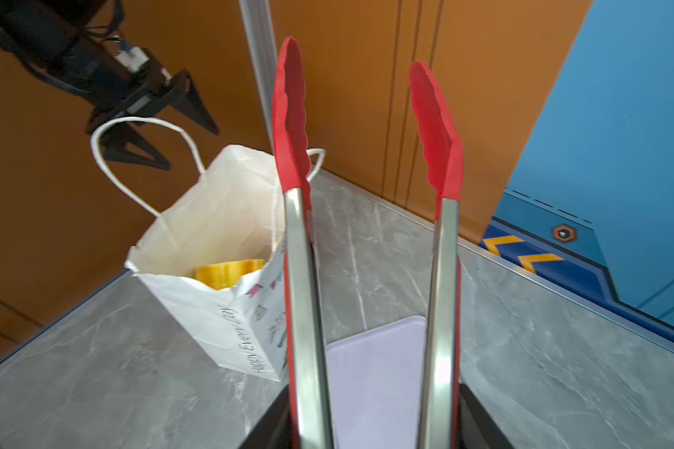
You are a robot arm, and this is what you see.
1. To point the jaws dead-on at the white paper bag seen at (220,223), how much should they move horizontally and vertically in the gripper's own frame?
left 24.0 centimeters / down 10.2 centimeters
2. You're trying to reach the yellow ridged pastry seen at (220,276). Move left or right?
left
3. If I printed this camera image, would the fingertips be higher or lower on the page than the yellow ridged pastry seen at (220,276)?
lower
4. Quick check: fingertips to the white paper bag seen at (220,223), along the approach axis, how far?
approximately 34.0 centimeters
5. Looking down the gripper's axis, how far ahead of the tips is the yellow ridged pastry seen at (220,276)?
approximately 27.2 centimeters
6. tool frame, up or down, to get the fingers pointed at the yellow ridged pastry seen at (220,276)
down
